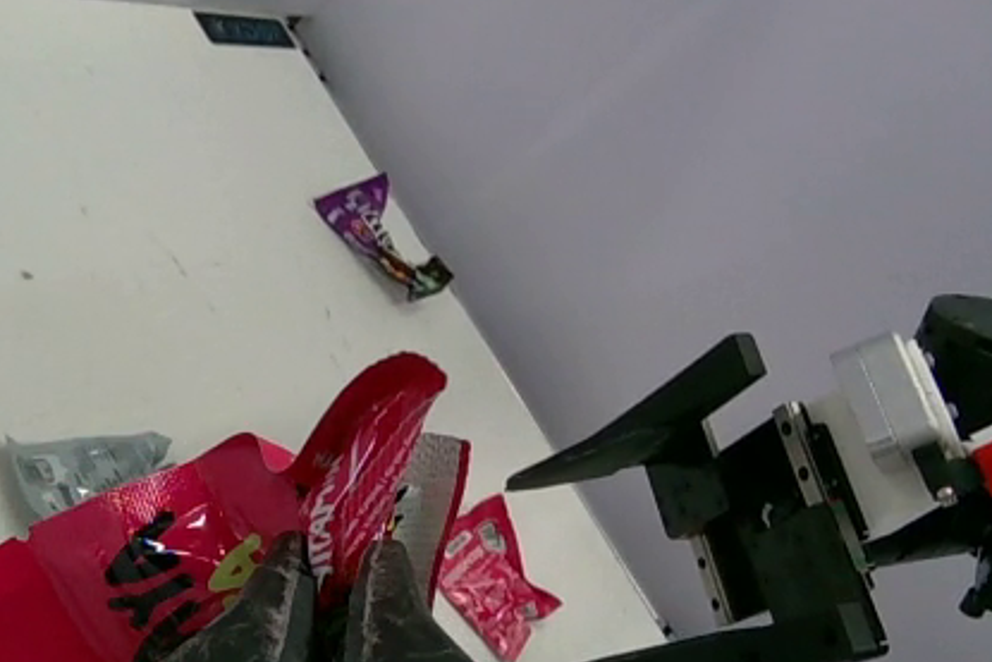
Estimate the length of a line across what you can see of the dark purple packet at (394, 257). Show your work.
Physical size ~ 10.7 cm
Edges: (346, 187), (422, 298)
Size in the image = sqrt((422 - 346)**2 + (298 - 187)**2) = 135 px
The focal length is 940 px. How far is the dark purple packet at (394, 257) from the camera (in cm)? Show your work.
Distance = focal length * physical size / size in the image = 940 * 10.7 / 135 = 74.5 cm
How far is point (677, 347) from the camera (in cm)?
80.1
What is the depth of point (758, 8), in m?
0.690
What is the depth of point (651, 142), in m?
0.763
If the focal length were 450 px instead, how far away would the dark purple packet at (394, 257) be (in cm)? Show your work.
Distance = focal length * physical size / size in the image = 450 * 10.7 / 135 = 35.7 cm
